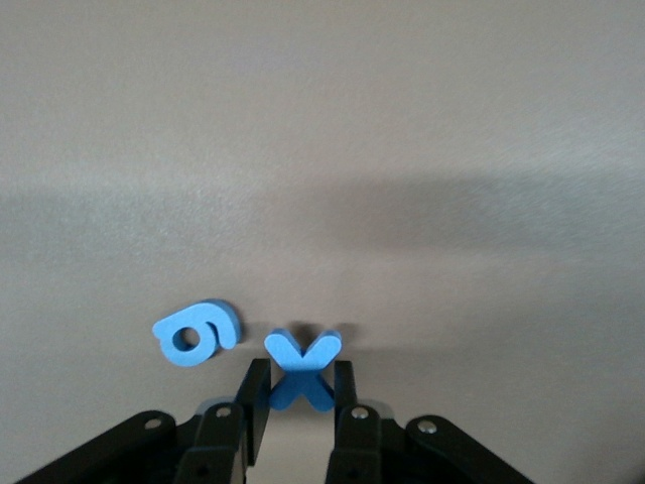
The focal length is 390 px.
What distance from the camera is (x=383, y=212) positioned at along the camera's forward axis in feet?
0.533

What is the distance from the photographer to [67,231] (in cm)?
16.9

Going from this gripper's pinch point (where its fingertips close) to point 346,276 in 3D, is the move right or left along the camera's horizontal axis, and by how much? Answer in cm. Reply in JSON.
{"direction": "right", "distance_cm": 1.9}

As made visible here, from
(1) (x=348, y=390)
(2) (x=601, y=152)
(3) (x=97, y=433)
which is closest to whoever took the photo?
(1) (x=348, y=390)

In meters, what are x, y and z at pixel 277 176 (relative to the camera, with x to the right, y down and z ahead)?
(-0.020, -0.029, 0.163)

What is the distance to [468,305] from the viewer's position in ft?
0.542

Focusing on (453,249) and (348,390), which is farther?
(453,249)

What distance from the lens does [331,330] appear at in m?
0.165

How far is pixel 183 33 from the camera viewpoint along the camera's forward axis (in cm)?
15.8

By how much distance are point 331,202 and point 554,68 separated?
10.4cm

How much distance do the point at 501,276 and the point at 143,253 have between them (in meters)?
0.153

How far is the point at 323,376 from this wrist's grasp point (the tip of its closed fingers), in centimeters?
1.2

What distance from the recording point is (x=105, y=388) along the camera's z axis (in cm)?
17.6

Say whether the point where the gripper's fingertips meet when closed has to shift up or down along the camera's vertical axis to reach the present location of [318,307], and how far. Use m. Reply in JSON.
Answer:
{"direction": "up", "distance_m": 0.036}

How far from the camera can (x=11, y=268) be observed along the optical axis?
17.2 cm

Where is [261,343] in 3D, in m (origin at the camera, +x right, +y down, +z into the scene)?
(-0.028, 0.042, 0.170)

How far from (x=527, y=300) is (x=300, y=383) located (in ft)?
0.330

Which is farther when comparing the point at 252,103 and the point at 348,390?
the point at 252,103

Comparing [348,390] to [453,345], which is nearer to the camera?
[348,390]

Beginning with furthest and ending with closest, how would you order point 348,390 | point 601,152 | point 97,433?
point 97,433, point 601,152, point 348,390

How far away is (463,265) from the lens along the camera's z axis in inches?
6.44

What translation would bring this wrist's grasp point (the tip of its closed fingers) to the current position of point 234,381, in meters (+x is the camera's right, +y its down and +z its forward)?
(-0.030, -0.002, 0.009)

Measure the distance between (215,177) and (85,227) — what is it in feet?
0.202

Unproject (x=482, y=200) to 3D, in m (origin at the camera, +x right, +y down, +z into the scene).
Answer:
(0.064, -0.019, 0.160)

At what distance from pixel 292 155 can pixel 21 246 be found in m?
0.126

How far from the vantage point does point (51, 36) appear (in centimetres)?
16.1

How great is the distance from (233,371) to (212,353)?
0.049 feet
